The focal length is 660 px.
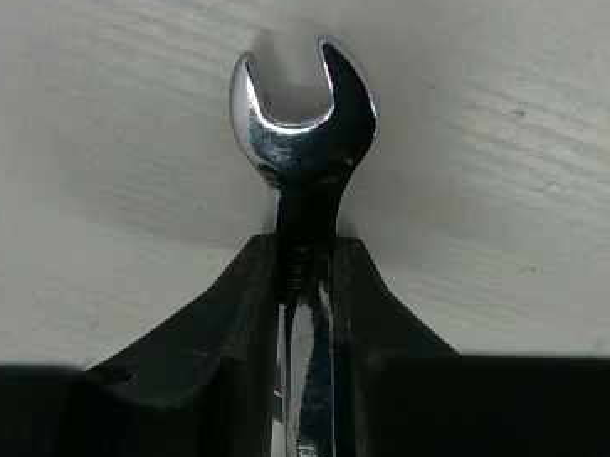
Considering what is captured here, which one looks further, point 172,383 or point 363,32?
point 363,32

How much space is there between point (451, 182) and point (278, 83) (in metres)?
0.042

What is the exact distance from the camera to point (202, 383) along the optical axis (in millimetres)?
67

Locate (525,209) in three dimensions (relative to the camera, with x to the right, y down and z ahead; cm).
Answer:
(4.8, -0.4, 14.0)

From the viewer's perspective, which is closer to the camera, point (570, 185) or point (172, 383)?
point (172, 383)

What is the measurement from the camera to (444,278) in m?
0.151

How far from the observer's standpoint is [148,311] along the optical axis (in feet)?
0.553

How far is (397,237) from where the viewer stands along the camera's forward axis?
14.6 cm

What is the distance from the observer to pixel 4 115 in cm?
14.4

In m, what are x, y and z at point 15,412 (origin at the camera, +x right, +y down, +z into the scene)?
(-0.015, 0.009, 0.035)

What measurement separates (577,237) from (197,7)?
0.095 m

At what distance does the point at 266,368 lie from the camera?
0.112m

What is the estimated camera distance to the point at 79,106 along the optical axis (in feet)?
0.461

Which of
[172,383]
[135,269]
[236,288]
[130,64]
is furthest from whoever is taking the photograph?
[135,269]

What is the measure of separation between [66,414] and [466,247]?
0.118m

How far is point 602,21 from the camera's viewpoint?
117 mm

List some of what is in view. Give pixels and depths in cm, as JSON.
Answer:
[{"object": "wrench", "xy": [321, 157], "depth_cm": 13.2}]

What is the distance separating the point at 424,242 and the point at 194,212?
5.3cm
